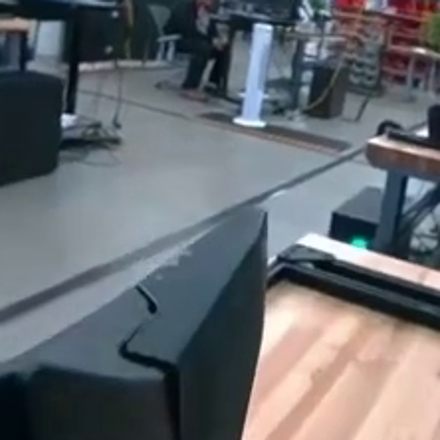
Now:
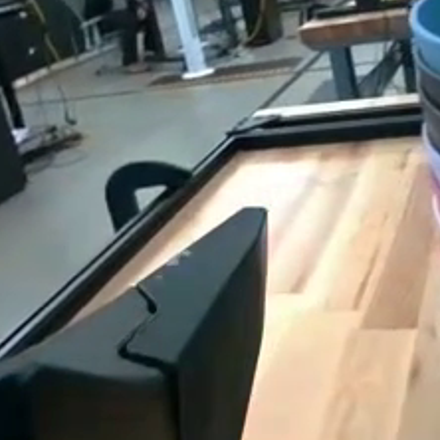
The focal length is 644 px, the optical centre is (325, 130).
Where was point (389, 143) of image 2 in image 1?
[433, 338]
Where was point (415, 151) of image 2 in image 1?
out of view
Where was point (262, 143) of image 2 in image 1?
[308, 281]
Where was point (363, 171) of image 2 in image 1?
[401, 364]
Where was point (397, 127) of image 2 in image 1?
out of view
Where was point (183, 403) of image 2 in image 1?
on the gripper
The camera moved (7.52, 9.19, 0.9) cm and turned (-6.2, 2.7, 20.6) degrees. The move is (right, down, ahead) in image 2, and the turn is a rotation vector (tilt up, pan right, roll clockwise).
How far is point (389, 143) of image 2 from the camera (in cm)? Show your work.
Same point in image 1: (433, 338)
Lens distortion: small
Corrected for the turn = (433, 338) rotated by (6.2, -2.7, -20.6) degrees = (452, 220)
Disparity in y = 220 − 143 = 77 px
Pixels from centre = 220 − 130 = 90 px
Depth = (focal length × move down − pixels from centre × move ahead) ÷ disparity = (644 × 9.19 − 90 × 0.9) ÷ 77 = (5918.36 − 81) ÷ 77 = 5837.36 ÷ 77 = 75.8 cm
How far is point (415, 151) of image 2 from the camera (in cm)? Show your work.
Same point in image 1: out of view, so can't triangulate
Depth by eye ≈ 72.3 cm
